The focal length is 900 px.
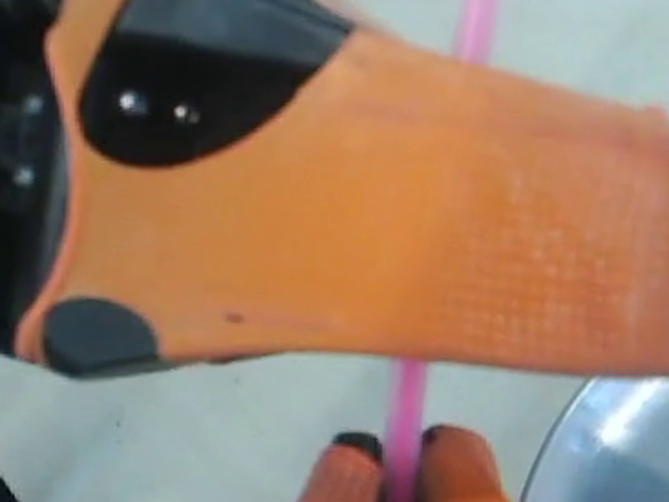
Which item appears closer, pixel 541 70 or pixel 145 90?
pixel 145 90

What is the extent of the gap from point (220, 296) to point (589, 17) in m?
0.479

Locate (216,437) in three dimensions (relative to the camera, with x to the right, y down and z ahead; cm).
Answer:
(-6.3, 10.0, 49.0)

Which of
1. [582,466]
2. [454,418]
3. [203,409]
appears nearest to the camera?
[582,466]

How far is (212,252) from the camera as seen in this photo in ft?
0.297

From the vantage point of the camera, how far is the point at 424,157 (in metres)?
0.085

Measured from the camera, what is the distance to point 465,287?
8.6 centimetres

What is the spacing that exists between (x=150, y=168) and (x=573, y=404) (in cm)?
30.8

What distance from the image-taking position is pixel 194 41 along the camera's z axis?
88 mm

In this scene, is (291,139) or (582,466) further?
(582,466)

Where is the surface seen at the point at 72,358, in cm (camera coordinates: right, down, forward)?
(-2.7, 1.1, 9.7)

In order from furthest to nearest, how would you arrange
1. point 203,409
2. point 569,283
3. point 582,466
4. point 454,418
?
point 203,409 > point 454,418 > point 582,466 > point 569,283

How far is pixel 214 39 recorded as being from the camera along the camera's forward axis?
8.7cm

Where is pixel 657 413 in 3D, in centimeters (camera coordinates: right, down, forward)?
(13.0, 6.6, 35.6)

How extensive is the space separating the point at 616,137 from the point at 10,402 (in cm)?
58.9

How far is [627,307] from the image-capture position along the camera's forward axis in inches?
3.30

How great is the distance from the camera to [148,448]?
0.515 meters

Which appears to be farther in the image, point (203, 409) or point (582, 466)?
point (203, 409)

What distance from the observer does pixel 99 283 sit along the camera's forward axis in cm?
9.4

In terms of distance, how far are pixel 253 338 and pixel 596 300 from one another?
0.111 feet

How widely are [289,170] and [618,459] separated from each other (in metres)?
0.305

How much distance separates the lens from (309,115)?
0.284 ft
